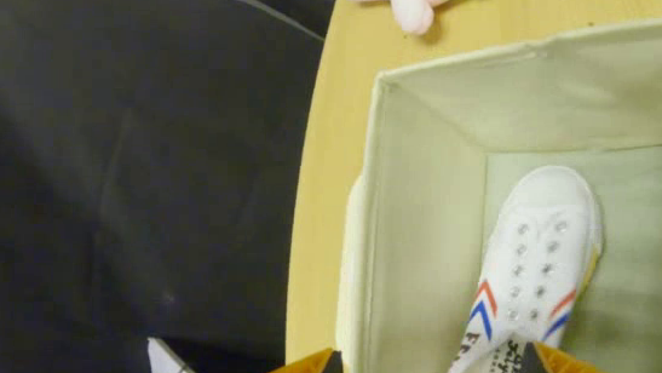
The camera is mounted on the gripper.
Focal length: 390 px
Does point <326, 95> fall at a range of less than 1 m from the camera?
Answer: yep
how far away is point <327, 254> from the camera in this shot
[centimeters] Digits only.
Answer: 46
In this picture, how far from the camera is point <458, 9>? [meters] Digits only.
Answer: 0.42
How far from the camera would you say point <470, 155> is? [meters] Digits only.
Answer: 0.29
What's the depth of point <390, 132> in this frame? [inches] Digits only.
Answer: 8
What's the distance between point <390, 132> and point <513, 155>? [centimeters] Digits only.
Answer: 14
